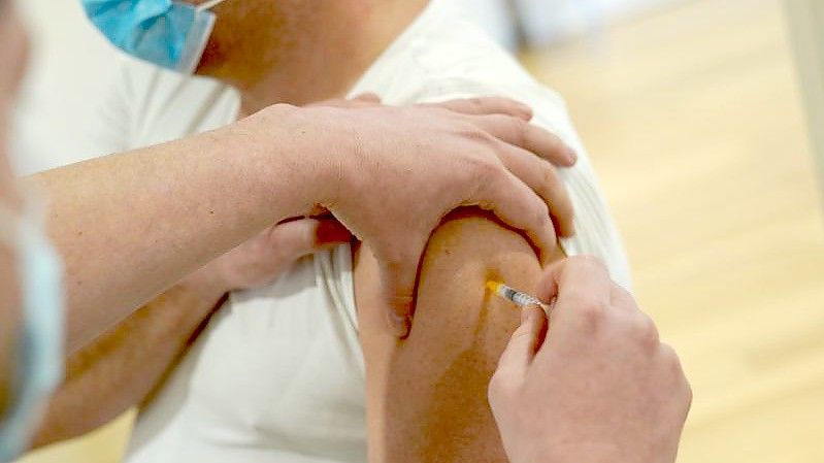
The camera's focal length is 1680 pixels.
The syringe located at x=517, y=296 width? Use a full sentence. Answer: A gripper closing on the syringe located at x=517, y=296 needs an opening of about 0.8 cm.
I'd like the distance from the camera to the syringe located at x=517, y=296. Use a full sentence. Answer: The depth of the syringe located at x=517, y=296 is 102.4 cm.
